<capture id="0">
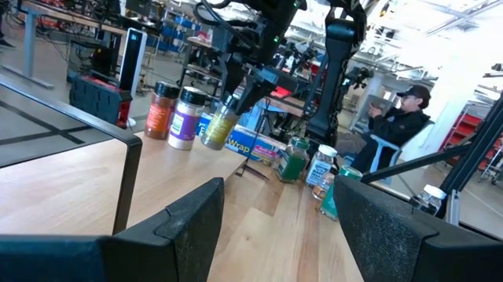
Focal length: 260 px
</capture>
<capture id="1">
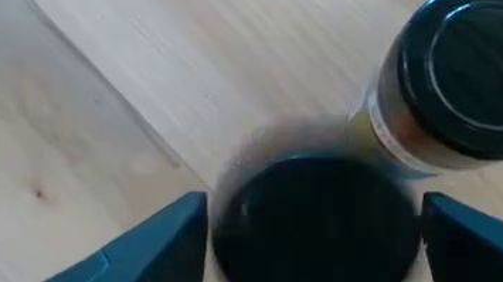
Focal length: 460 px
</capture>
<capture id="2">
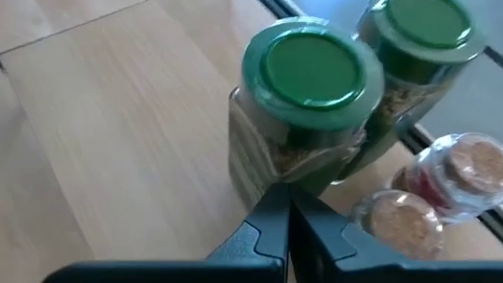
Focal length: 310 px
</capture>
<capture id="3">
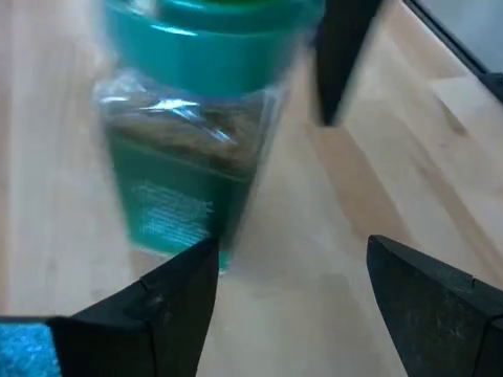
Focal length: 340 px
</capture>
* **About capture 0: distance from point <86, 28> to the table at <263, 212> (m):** 4.01
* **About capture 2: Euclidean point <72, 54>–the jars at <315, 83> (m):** 0.21
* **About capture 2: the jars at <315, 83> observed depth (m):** 0.09
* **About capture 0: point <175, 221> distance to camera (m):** 0.07
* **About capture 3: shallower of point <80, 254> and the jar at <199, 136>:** jar at <199, 136>
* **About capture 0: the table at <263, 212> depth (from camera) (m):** 0.46
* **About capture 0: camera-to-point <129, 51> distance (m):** 2.29
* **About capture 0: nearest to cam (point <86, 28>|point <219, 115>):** point <219, 115>
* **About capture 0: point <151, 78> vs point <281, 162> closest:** point <281, 162>
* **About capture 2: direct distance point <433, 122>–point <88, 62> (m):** 1.36
